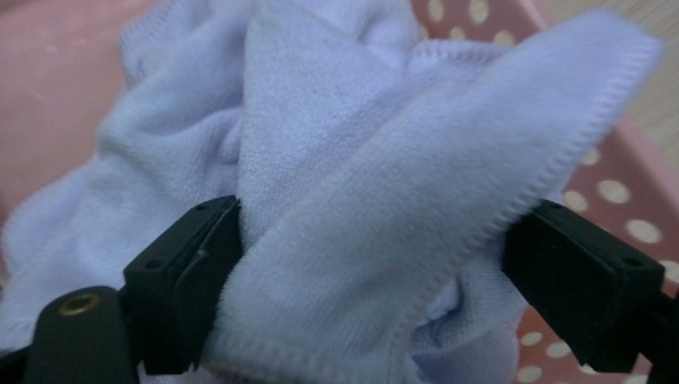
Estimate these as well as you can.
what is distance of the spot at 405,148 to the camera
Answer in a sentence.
The spot at 405,148 has a depth from the camera of 7.5 centimetres.

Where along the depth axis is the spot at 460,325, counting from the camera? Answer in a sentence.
Along the camera's viewing axis, the spot at 460,325 is 9.4 centimetres out.

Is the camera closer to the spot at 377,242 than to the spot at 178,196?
yes

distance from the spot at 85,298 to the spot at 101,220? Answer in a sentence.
The distance separating the spot at 85,298 and the spot at 101,220 is roughly 5.4 centimetres.

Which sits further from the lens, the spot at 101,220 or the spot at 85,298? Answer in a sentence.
Comparing the spot at 85,298 with the spot at 101,220, the object at greater depth is the spot at 101,220.

